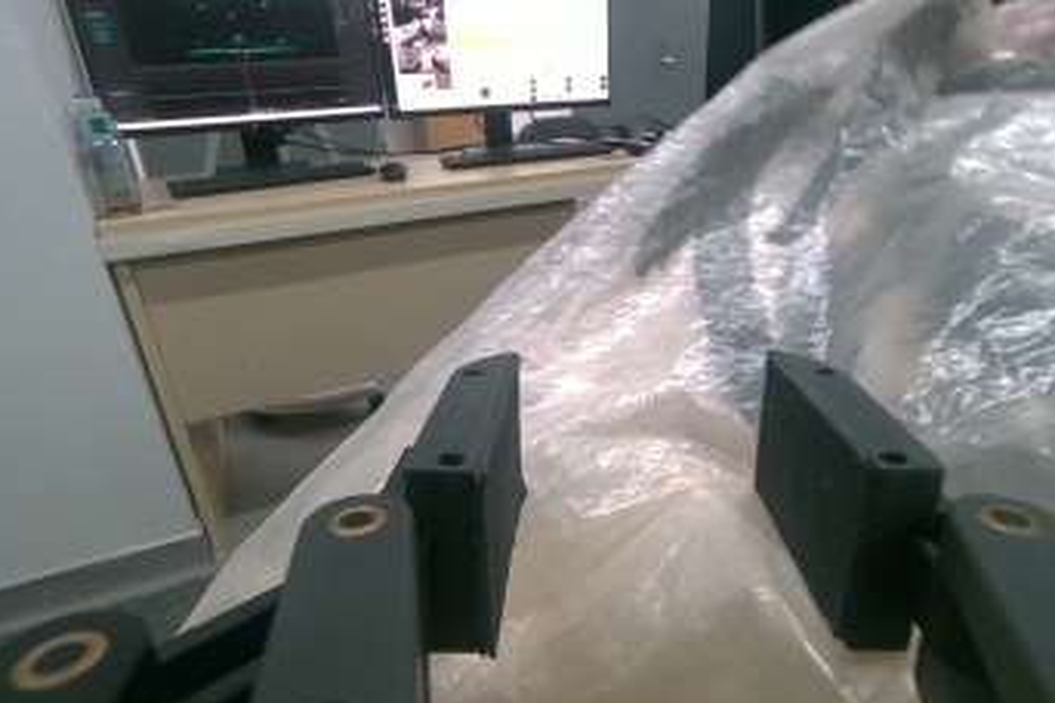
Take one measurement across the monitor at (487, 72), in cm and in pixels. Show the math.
Actual size ~ 57.4 cm
Endpoints: (387, 72), (606, 72)
Size in the image = 606 - 387 = 219 px
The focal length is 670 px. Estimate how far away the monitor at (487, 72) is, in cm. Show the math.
Depth = focal length * actual size / size in the image = 670 * 57.4 / 219 = 175.6 cm
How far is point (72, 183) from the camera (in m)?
1.107
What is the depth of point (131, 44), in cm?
140.3
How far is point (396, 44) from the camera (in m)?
1.590
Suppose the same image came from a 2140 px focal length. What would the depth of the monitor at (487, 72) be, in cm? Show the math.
Depth = focal length * actual size / size in the image = 2140 * 57.4 / 219 = 560.9 cm
